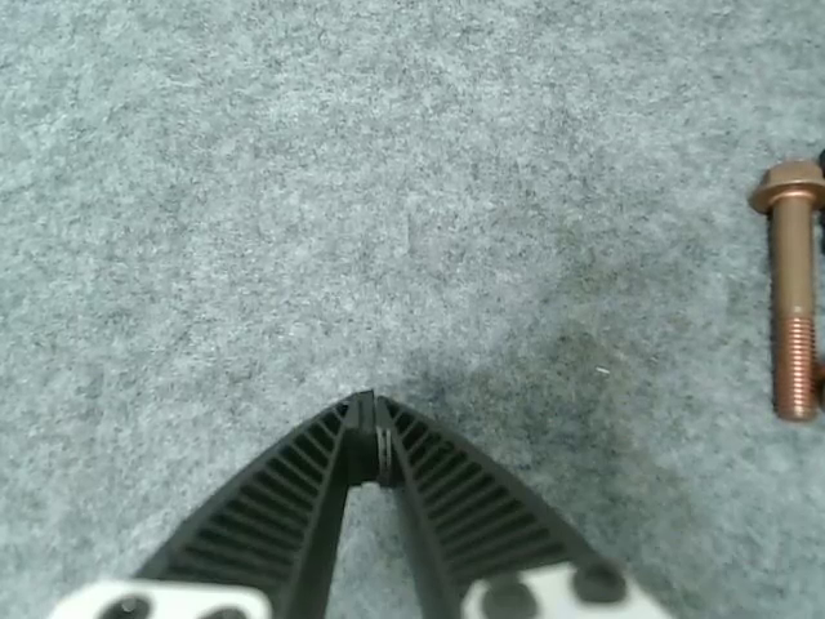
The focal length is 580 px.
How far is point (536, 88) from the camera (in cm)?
20.6
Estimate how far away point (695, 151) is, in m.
0.193
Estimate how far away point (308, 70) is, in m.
0.214
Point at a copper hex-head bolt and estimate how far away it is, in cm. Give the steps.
Pixel: (789, 194)
Opposite edges: (787, 163), (787, 419)
Span in pixels = 419 - 163 = 256 px
Actual span: about 7.6 cm
Depth = focal length * actual span / span in pixels = 580 * 7.6 / 256 = 17.2 cm
